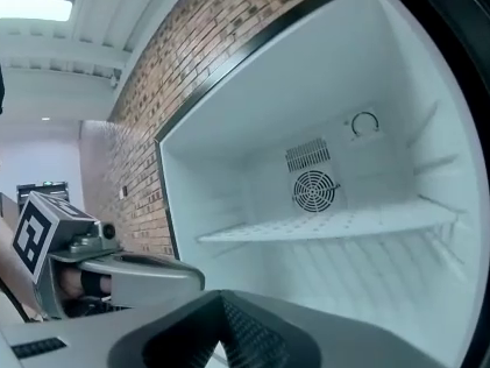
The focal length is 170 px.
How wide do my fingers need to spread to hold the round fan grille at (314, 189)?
81 mm
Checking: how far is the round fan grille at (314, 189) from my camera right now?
316 mm
